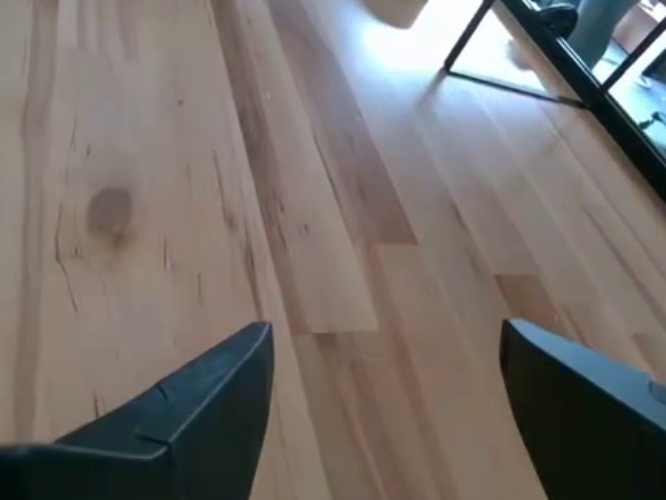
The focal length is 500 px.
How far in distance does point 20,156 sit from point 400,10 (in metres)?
0.383

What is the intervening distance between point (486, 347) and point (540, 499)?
0.070 metres

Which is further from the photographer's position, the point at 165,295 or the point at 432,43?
the point at 432,43

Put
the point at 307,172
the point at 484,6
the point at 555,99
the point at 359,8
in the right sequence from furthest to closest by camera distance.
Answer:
1. the point at 555,99
2. the point at 359,8
3. the point at 484,6
4. the point at 307,172

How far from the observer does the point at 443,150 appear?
0.347m

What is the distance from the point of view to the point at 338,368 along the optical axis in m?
0.204

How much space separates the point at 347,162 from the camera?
29.2 centimetres

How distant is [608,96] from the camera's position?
1.721ft

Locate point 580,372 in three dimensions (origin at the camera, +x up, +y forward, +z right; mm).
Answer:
(-19, 77, 39)

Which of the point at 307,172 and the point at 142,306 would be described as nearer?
the point at 142,306

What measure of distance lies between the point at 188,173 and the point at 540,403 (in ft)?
0.630

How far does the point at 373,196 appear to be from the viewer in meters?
0.282

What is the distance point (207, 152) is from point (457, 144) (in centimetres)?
19.1

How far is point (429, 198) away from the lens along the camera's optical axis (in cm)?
30.5

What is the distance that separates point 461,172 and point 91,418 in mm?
267

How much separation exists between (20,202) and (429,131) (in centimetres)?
25.7

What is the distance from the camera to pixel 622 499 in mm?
66

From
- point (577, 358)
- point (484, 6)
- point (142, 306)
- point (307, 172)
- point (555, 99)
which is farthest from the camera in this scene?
point (555, 99)

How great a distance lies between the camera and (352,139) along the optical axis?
30.9cm

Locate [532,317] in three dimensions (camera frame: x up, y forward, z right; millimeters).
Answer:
(-37, 275, 111)

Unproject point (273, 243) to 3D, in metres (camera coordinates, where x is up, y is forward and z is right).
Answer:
(0.003, 0.231, -0.027)

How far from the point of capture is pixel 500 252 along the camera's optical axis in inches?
11.83

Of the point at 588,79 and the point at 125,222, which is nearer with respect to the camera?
the point at 125,222
